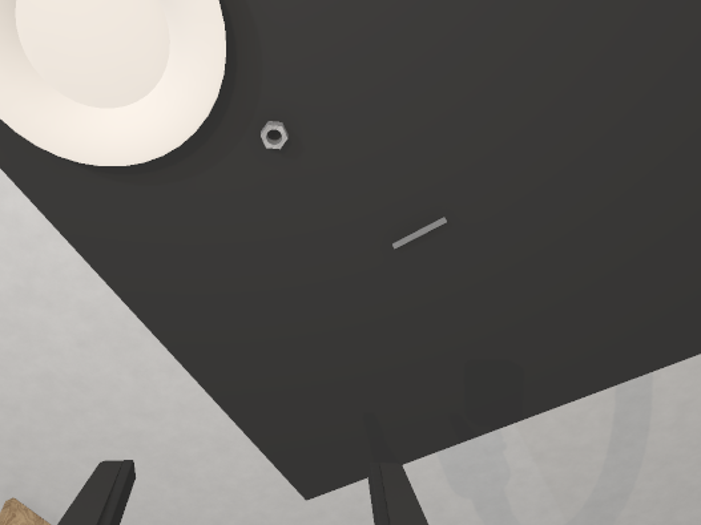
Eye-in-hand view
<question>From where this photo was taken, how far away is the nut seen at [268, 140]? Reply in plain English.</question>
<answer>Roughly 40.3 cm.</answer>
<question>Can you tell how far the spot at pixel [115, 243] is from the camera? Reply in plain English.</question>
<answer>It's 44.0 cm away.</answer>
<question>How far is the plate seen at [87, 33] located from the nut seen at [268, 140]? Reply in plain English.</question>
<answer>About 12.8 cm.</answer>
<question>What is the distance between the camera and the plate seen at [87, 33]? Reply in plain English.</question>
<answer>It's roughly 35.8 cm from the lens.</answer>
<question>How far does the camera sit from the spot at pixel [8, 227]? Reply in plain English.</question>
<answer>Estimated at 136.1 cm.</answer>
<question>Identify the one closer to the camera: the spot at pixel [249, 406] or the spot at pixel [135, 335]. Reply in plain English.</question>
<answer>That's the spot at pixel [249, 406].</answer>
